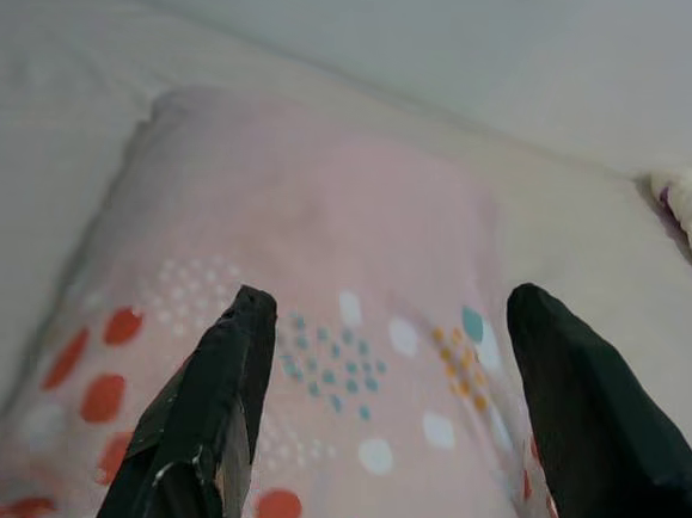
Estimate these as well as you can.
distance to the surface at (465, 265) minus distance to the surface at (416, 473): 140 millimeters
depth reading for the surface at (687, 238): 869 millimeters
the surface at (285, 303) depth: 273 millimeters
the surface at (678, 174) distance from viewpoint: 922 millimeters
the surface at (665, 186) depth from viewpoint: 927 millimeters
